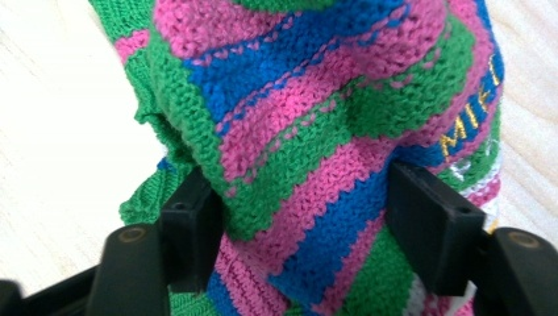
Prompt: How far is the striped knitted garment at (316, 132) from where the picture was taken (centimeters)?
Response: approx. 7.3cm

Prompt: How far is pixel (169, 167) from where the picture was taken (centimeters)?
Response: approx. 9.6cm

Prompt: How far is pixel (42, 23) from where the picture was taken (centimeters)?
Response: approx. 11.6cm

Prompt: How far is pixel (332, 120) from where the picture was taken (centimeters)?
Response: approx. 7.3cm

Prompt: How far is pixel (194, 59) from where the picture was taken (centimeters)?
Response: approx. 6.2cm

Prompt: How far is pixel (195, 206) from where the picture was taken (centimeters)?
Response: approx. 6.4cm

